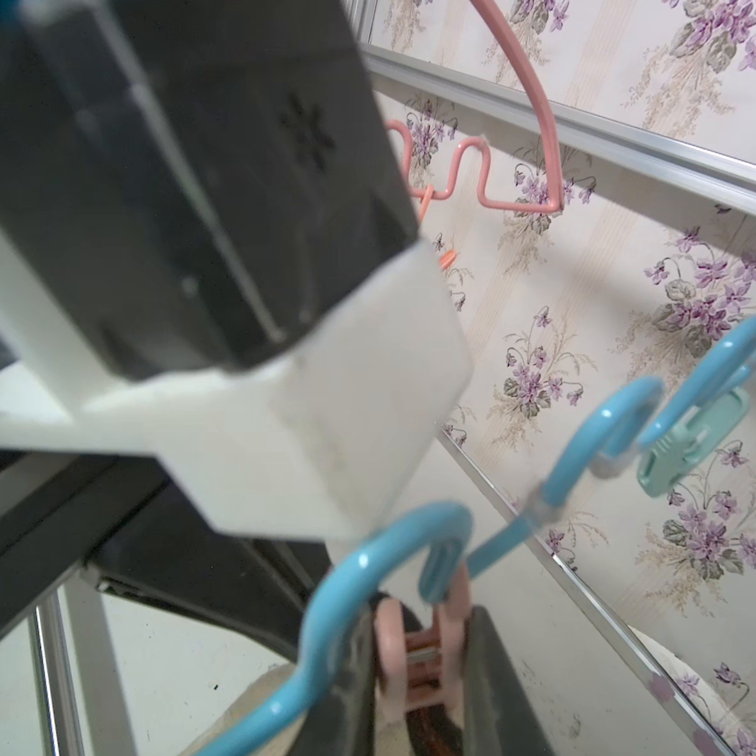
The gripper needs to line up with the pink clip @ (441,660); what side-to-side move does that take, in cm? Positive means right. +0.5
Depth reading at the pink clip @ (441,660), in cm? 8.0
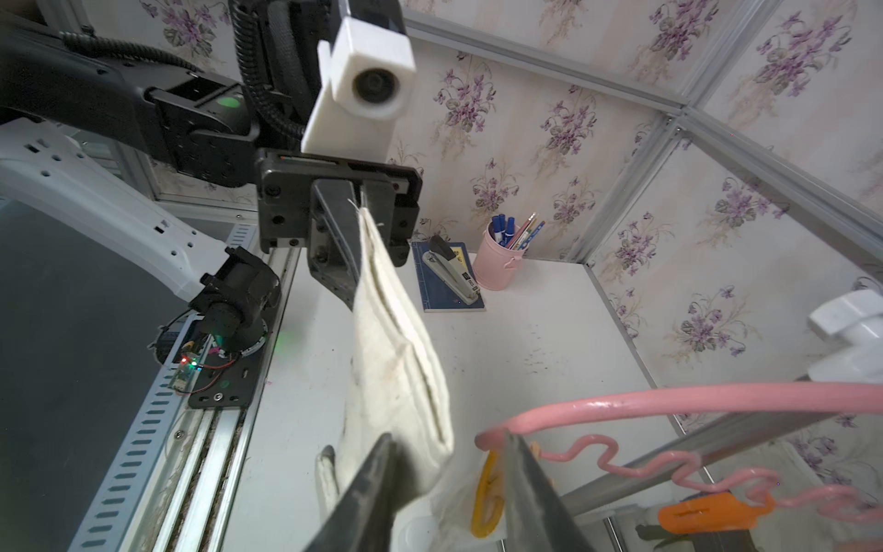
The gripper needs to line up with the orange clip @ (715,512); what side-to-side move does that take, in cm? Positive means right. +18.7
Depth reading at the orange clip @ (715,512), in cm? 21.4
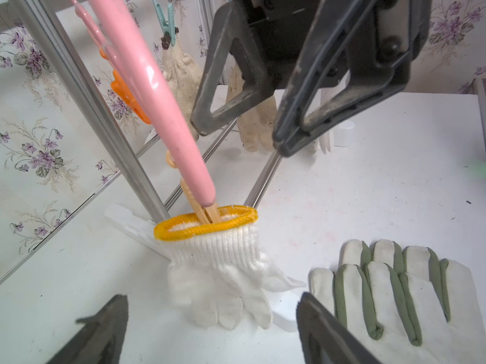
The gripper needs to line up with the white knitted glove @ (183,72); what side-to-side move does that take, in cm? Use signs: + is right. -6.0
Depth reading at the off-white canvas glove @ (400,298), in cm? 25.5
